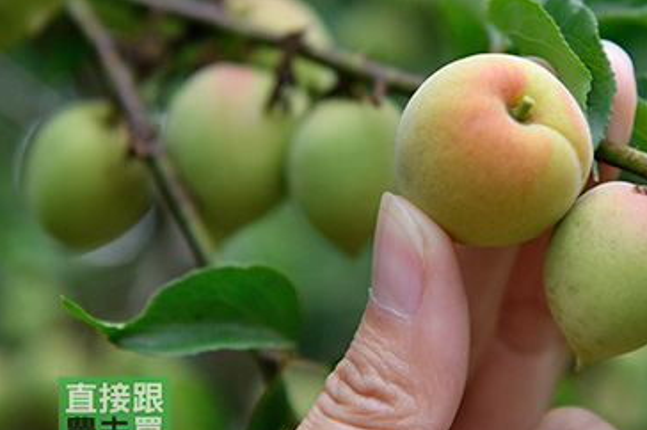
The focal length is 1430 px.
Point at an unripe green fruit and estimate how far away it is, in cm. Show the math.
Position in the image: (493, 150)
Edge pixels: (399, 132), (589, 166)
Size in the image = √((589 - 399)² + (166 - 132)²) = 193 px
Real size ≈ 3.8 cm
Distance = focal length · real size / size in the image = 1430 · 3.8 / 193 = 28.2 cm
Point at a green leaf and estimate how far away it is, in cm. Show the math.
Position in the image: (210, 313)
Edge pixels: (79, 318), (297, 302)
Size in the image = √((297 - 79)² + (318 - 302)²) = 219 px
Real size ≈ 4.9 cm
Distance = focal length · real size / size in the image = 1430 · 4.9 / 219 = 32.0 cm
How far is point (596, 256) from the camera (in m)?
0.281
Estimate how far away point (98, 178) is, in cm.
40.8
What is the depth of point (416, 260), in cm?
29.1
